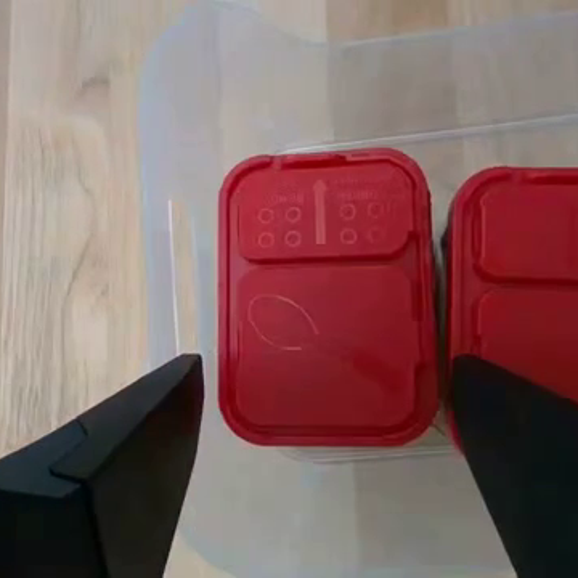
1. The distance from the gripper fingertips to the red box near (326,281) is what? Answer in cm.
Looks like 2.2 cm.
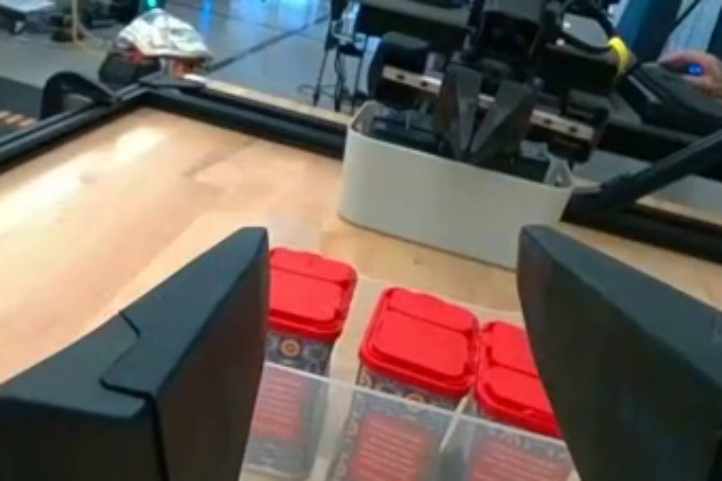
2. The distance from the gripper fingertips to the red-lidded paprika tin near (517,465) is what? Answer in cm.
Looks like 19.8 cm.
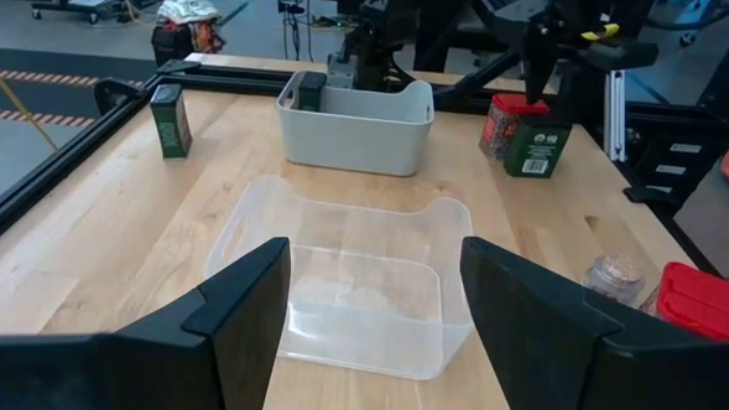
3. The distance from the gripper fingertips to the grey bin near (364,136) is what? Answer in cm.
Looks like 38.8 cm.
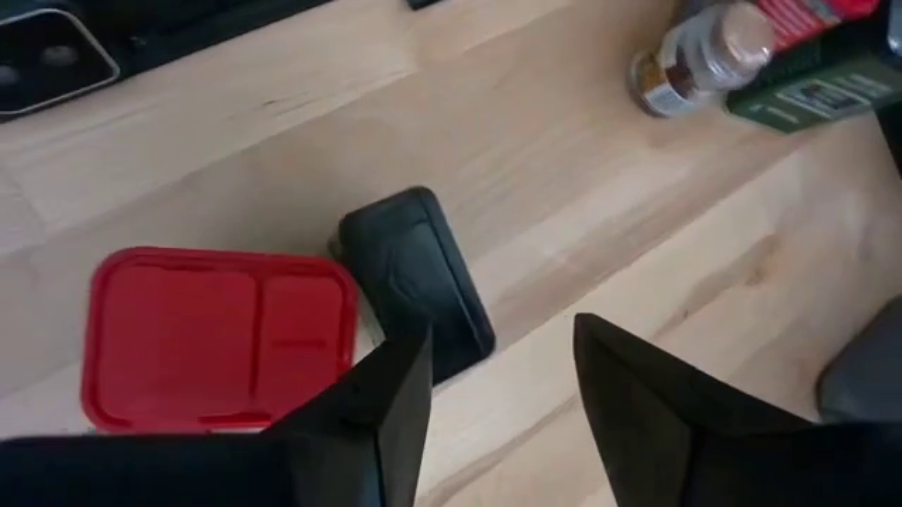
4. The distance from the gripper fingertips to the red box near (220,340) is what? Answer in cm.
Looks like 7.3 cm.
